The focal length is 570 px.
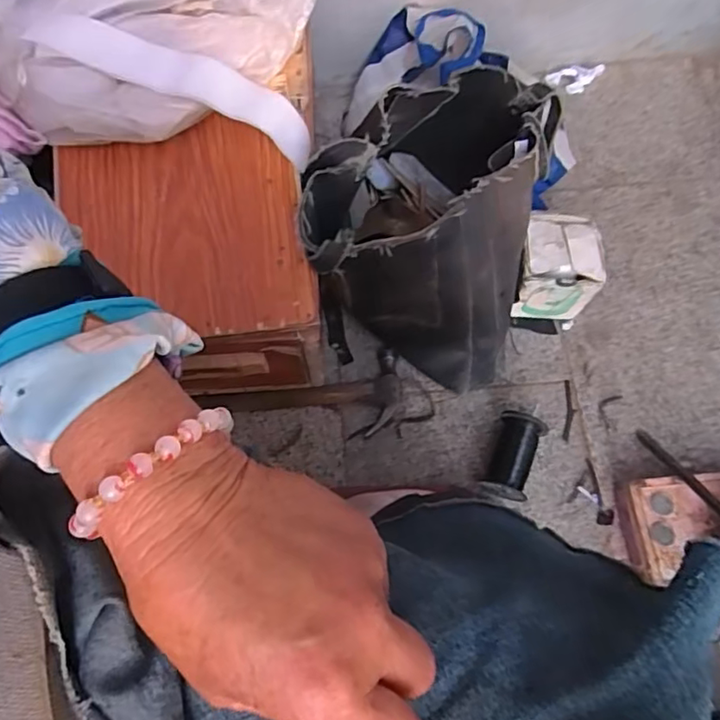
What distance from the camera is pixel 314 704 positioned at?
16.8 centimetres

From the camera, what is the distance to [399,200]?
0.749 m

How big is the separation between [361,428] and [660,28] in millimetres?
716

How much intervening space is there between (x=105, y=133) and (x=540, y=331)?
552mm

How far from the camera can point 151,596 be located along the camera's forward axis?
0.588 ft

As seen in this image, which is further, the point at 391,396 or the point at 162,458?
the point at 391,396

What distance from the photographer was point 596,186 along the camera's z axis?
816 mm

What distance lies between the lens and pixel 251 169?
1.907ft

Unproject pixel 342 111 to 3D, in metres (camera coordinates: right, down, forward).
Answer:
(-0.028, -0.387, 0.888)

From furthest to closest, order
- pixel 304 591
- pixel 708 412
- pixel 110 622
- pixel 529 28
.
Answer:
pixel 529 28 → pixel 708 412 → pixel 110 622 → pixel 304 591

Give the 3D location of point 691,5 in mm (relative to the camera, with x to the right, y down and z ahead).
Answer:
(455, -487, 783)

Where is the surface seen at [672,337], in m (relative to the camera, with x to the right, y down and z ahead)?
(0.401, -0.028, 0.730)

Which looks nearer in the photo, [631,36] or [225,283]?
[225,283]

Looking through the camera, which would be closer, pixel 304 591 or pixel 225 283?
pixel 304 591

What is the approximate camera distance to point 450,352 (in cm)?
66.7

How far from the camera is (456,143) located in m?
0.717

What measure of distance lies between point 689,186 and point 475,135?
0.338 metres

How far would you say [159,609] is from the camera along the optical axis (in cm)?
17.9

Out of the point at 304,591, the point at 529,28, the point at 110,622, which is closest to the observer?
the point at 304,591

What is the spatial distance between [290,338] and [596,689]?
0.405 meters

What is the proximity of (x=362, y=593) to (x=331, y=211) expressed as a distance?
1.670 feet

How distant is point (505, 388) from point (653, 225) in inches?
12.62

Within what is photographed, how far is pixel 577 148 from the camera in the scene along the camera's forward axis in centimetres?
83.3
